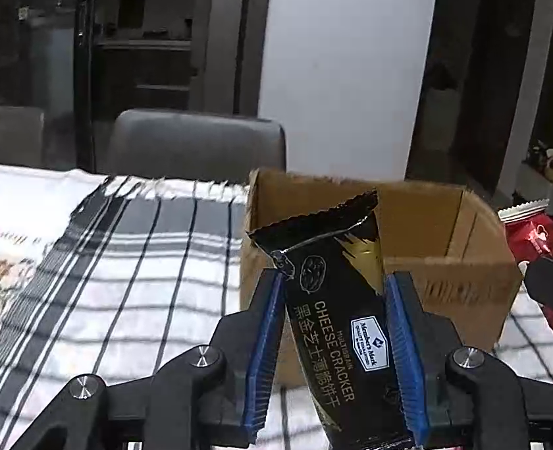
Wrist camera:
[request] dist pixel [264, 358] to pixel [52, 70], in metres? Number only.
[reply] 1.82
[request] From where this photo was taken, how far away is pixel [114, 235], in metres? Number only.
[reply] 0.56
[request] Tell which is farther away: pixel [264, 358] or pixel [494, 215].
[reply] pixel [494, 215]
